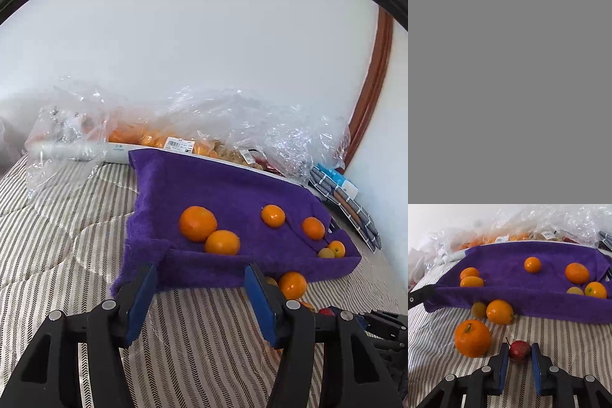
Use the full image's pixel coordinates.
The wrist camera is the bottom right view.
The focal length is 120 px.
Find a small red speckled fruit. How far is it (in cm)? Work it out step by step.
Pixel: (519, 351)
Edge pixels: (519, 364), (520, 340)
Size in the image = √((520 - 519)² + (364 - 340)²) = 24 px
Real size ≈ 2.4 cm
Distance = focal length × real size / size in the image = 120 × 2.4 / 24 = 12.0 cm
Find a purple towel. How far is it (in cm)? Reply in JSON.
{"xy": [553, 269], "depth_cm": 21.5}
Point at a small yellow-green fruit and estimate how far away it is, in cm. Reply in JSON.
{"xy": [478, 310], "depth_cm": 15.4}
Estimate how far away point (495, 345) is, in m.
0.137
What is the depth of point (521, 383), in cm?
10.5
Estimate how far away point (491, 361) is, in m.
0.088
